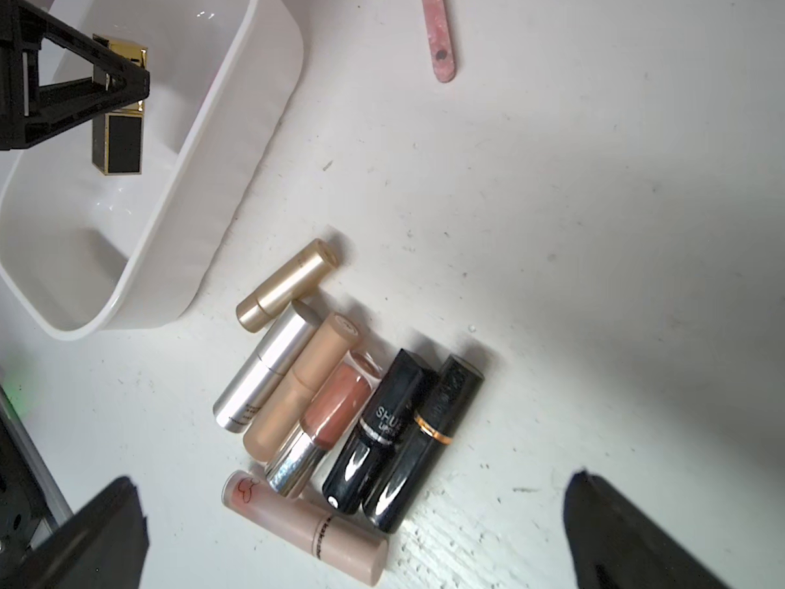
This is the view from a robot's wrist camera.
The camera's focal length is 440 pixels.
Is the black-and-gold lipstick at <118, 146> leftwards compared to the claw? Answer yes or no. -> Yes
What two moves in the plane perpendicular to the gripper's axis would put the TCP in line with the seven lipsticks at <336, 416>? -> Left: 1.0 cm; down: 7.7 cm
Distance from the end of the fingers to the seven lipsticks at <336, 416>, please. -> Around 12.3 cm
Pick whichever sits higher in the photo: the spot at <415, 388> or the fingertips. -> The spot at <415, 388>
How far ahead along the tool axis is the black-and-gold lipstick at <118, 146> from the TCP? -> Around 20.3 cm
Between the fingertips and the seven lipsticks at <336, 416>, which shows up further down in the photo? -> The fingertips
